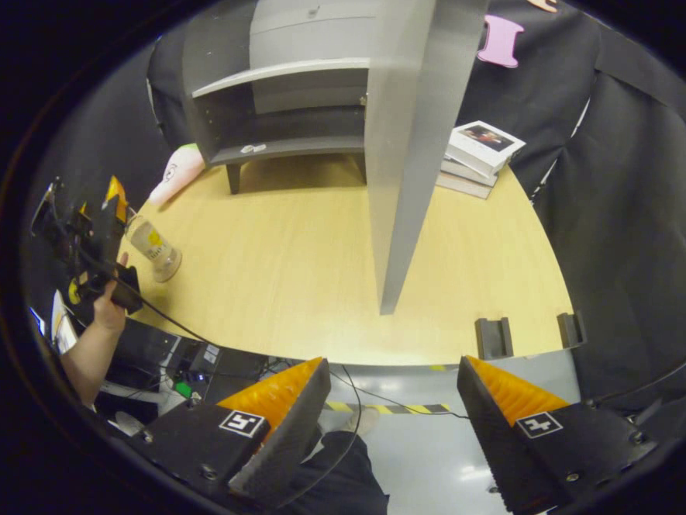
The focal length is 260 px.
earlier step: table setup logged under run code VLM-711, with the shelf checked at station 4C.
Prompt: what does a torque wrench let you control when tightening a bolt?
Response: how much turning force is applied

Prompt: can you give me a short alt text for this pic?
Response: gripper view of a tabletop with a shelf and books

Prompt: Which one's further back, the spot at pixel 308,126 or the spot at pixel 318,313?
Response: The spot at pixel 308,126.

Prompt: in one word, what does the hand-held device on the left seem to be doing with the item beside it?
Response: grasping

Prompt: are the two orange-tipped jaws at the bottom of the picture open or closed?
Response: open, with a wide gap

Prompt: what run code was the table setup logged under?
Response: the table setup was logged under run code VLM-711.

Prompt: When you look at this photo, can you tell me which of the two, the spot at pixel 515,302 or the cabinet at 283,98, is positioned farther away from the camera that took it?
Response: The cabinet at 283,98.

